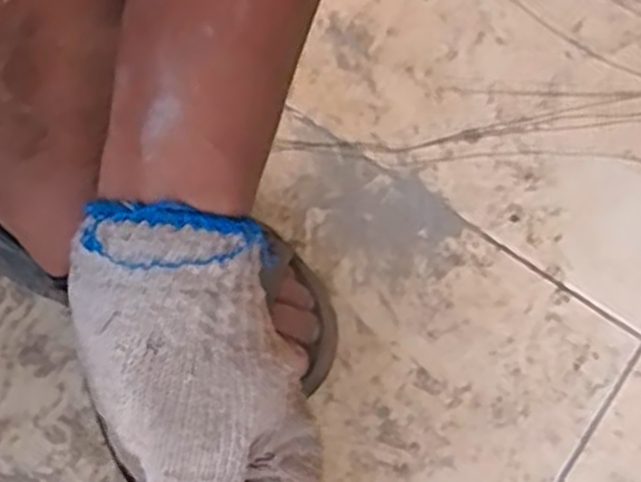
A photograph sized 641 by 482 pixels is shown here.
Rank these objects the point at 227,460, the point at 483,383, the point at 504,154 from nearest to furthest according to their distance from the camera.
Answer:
the point at 227,460
the point at 483,383
the point at 504,154

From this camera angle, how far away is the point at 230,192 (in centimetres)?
26.2

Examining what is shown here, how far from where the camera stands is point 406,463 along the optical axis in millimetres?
564

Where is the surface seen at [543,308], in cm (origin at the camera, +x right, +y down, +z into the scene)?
(15.4, 5.0, 62.9)

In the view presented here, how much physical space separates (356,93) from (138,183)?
436mm

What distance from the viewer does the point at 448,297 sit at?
61.8 cm

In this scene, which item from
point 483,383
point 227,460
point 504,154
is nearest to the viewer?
point 227,460

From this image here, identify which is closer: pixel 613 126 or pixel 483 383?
pixel 483 383

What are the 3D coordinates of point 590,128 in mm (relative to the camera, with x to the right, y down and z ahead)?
(195, -79, 686)

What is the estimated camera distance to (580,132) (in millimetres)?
684

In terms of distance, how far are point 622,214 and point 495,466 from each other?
21.4 centimetres

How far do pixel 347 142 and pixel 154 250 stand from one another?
0.418 m

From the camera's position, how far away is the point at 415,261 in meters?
0.626

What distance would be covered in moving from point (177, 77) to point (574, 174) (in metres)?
0.471

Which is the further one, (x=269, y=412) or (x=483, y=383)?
(x=483, y=383)

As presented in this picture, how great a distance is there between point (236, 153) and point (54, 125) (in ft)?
0.417

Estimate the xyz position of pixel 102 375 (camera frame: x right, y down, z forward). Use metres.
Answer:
(-0.065, 0.040, 0.248)

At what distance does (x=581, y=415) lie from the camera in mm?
596

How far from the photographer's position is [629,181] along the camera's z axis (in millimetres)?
679

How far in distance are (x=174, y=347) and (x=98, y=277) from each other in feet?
0.123

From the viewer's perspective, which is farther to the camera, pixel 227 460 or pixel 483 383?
pixel 483 383

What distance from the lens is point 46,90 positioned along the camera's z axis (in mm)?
317

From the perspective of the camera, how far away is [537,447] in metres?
0.582
